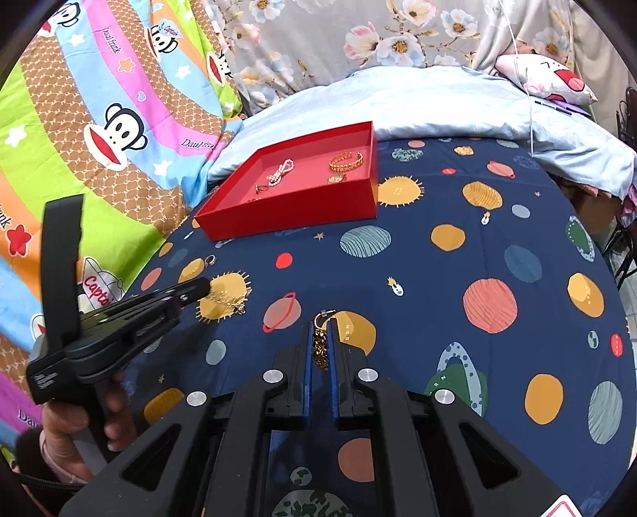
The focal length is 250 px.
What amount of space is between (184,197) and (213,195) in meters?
0.214

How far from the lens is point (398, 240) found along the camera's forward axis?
22.8 cm

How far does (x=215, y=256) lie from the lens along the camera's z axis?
0.309 metres

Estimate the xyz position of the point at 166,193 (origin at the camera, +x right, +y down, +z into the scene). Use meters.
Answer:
(-0.376, -0.184, 0.500)

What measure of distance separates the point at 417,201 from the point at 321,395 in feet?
0.734

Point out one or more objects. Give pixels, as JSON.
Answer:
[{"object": "gold chain bracelet", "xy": [321, 346]}, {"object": "thin gold chain", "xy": [231, 302]}]

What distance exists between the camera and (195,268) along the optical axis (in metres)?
0.310

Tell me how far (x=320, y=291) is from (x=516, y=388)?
6.93 inches

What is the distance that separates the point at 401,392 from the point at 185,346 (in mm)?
226

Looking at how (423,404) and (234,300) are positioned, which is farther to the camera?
(234,300)

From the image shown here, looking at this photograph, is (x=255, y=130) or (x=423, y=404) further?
(x=255, y=130)

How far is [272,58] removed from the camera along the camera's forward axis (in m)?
0.850

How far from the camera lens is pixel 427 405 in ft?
0.219

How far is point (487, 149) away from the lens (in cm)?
30.9

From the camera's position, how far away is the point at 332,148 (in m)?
0.428

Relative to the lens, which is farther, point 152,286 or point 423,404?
point 152,286

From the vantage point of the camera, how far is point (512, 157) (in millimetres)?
277

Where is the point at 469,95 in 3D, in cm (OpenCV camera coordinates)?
(43.1, -49.8, 48.1)
